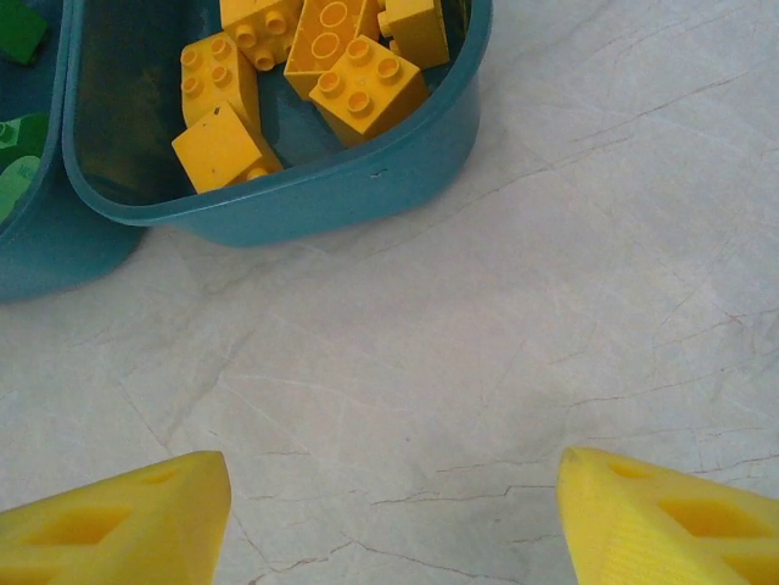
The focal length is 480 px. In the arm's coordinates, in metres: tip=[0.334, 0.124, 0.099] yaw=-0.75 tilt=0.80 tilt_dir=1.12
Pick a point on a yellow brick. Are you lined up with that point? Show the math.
Yellow brick: at (371, 90)
Going straight down, the gripper lands at: (462, 459)
Gap right in the picture: about -0.018 m
Gap up in the picture: about 0.128 m
Picture right, in the arm's axes = (cos(yaw), sin(yaw)) = (cos(-0.75), sin(-0.75)) = (0.732, -0.682)
Picture up, in the arm's axes = (-sin(yaw), cos(yaw)) = (0.682, 0.732)
Move = gap right * picture right + gap up * picture up = -0.018 * (0.732, -0.682) + 0.128 * (0.682, 0.732) = (0.074, 0.106) m
New position = tip + move = (0.334, 0.124) + (0.074, 0.106) = (0.408, 0.230) m
Length of the move = sqrt(0.074^2 + 0.106^2) = 0.129 m
Lined up (within 0.02 m)? 0.129 >= 0.02, so no
